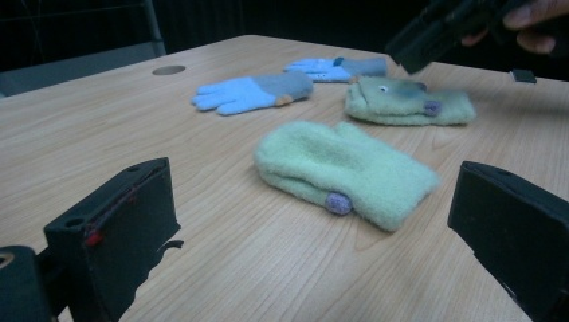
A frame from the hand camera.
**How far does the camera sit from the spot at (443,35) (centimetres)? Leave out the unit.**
23.3

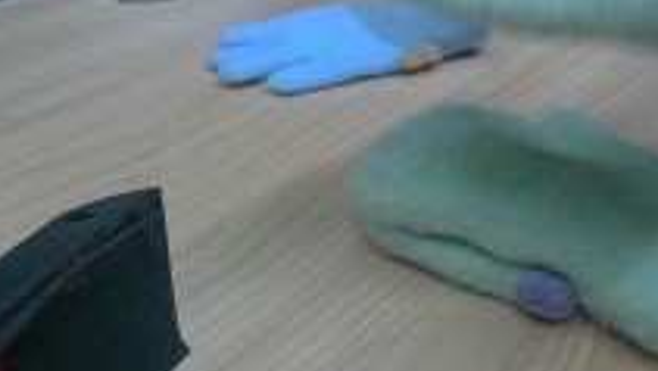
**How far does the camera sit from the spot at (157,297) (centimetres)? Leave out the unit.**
8.8

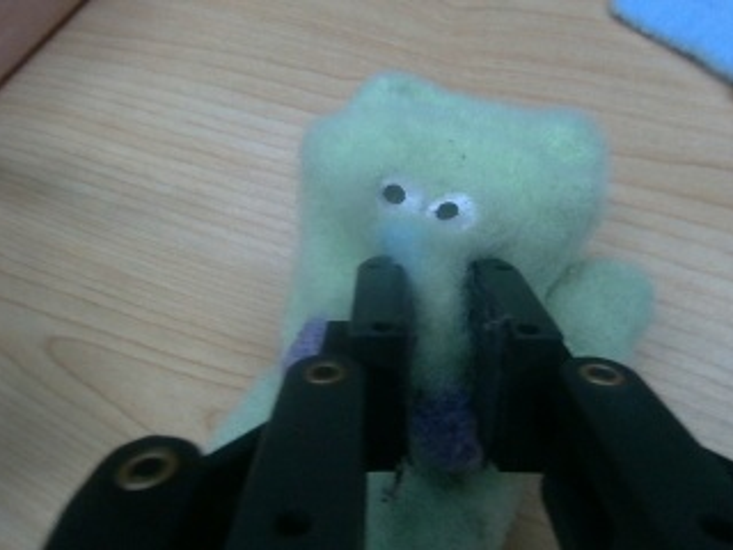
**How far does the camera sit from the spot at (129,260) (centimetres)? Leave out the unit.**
16.3

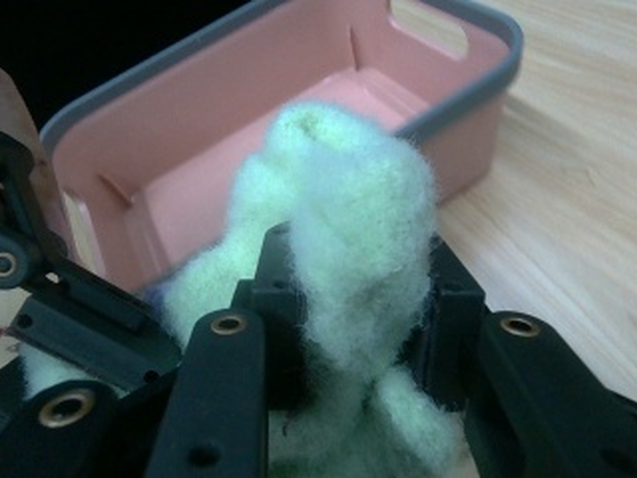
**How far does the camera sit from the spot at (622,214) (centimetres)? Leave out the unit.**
25.0

